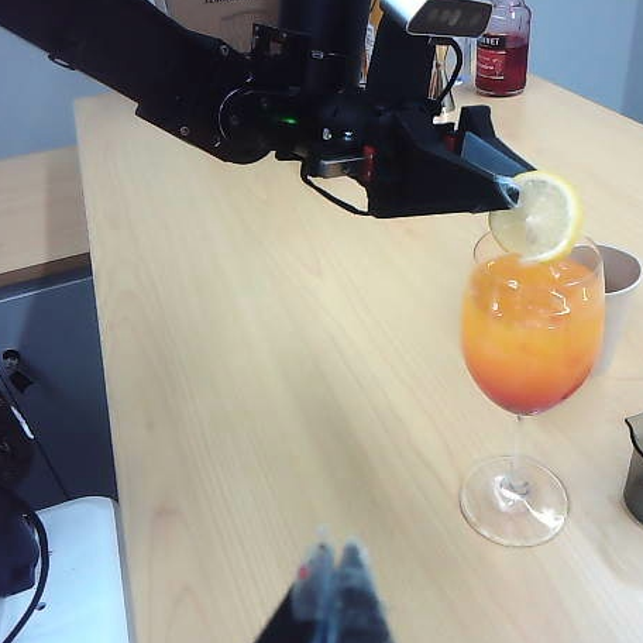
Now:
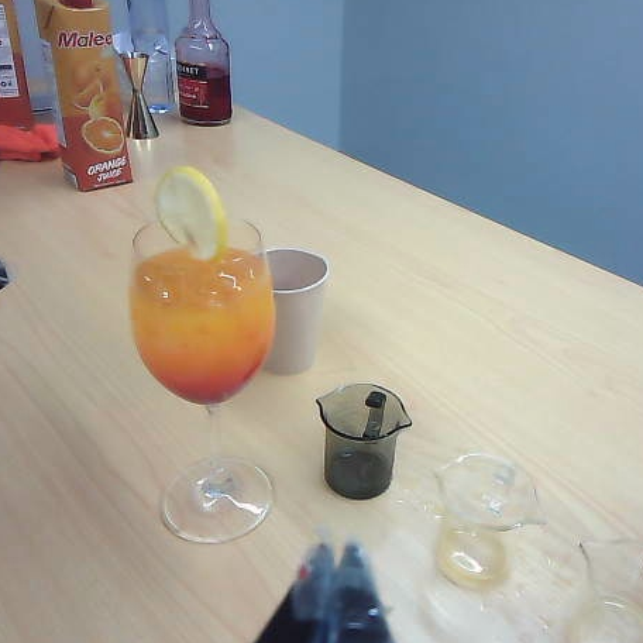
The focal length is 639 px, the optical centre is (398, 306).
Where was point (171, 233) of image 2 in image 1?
[501, 242]
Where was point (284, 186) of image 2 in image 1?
[578, 163]
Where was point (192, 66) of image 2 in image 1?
[493, 37]
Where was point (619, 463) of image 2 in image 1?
out of view
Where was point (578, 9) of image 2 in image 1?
out of view
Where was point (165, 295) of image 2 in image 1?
[495, 306]
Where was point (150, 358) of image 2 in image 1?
[474, 366]
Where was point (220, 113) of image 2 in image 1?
[515, 83]
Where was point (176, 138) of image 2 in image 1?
hidden
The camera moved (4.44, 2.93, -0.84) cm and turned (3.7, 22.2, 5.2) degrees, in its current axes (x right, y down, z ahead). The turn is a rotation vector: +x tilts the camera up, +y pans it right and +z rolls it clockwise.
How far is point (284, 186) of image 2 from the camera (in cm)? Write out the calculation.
Same point in image 1: (578, 163)
Lens distortion: small
Without the rotation = (578, 163) rotated by (-3.7, -22.2, -5.2) degrees = (314, 206)
Parallax in x = 314 − 284 = 30 px
Pixels from centre = 314 − 398 = -84 px
Depth = (focal length × move right − pixels from centre × move ahead) ÷ parallax = (639 × 4.44 − (-84) × (-0.84)) ÷ 30 = (2837.16 − 70.56) ÷ 30 = 2766.6 ÷ 30 = 92.2 cm
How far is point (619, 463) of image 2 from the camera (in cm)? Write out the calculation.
Same point in image 1: out of view, so can't triangulate
Depth ≈ 50.9 cm
